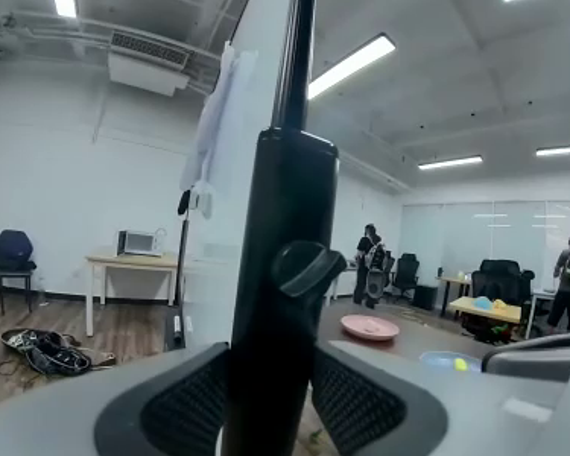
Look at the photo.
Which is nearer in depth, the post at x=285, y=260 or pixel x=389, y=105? The post at x=285, y=260
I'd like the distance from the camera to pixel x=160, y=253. 2.49 metres
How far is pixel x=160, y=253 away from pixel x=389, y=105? 4.69 metres
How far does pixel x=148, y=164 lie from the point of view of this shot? 2.83 metres
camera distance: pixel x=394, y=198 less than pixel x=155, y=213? No
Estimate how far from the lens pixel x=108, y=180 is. 2.54 metres
